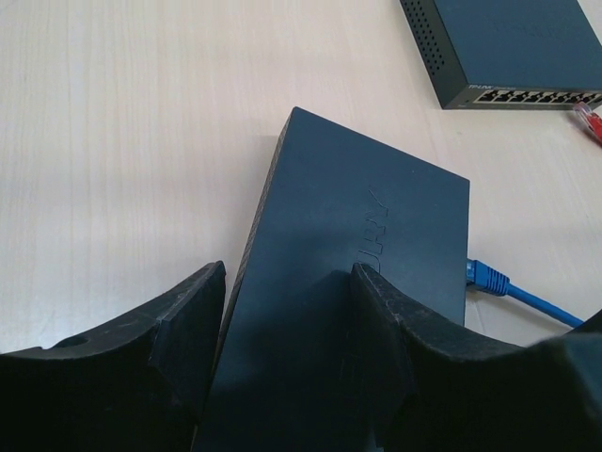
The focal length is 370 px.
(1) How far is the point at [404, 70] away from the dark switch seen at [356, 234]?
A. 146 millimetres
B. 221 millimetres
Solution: A.
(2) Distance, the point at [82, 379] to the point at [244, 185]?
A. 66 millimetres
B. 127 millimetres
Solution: B.
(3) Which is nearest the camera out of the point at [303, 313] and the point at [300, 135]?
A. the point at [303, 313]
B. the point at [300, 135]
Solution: A.
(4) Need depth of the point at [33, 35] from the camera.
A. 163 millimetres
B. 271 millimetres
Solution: A.
